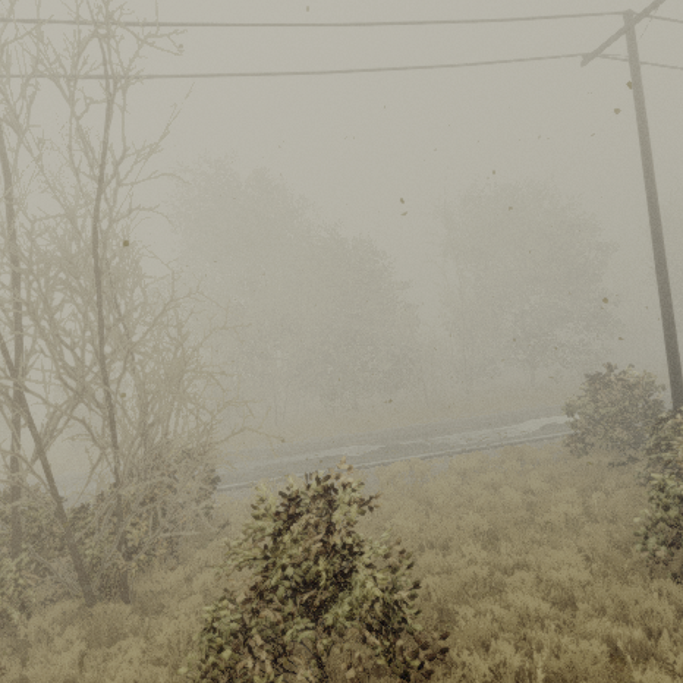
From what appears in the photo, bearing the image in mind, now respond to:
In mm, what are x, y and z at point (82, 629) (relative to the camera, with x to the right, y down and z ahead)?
(-4156, 4613, 7537)

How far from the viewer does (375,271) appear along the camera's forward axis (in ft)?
105

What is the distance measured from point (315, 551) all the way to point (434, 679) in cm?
207

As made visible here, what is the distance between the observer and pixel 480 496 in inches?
493

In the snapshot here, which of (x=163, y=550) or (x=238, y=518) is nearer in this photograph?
(x=163, y=550)

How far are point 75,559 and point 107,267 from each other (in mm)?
5679

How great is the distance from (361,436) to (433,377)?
1079cm

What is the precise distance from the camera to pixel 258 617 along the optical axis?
538cm

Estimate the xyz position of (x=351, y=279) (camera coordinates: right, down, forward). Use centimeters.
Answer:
(59, -408, 3055)

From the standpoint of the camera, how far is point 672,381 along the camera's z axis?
1197 cm

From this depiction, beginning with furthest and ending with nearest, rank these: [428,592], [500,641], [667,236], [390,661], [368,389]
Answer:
[667,236] > [368,389] > [428,592] > [500,641] > [390,661]

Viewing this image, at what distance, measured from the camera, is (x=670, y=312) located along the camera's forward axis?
11.9 m

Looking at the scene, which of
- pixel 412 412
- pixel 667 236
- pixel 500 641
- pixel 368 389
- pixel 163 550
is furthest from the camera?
pixel 667 236

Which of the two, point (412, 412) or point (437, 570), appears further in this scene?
point (412, 412)

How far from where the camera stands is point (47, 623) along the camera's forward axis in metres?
7.72

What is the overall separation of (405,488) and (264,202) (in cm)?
2270

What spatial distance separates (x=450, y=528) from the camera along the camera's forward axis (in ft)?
34.2

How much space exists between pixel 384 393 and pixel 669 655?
29.7m

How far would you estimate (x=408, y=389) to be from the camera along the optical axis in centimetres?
3247

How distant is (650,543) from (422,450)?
11368 mm

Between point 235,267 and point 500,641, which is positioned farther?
point 235,267
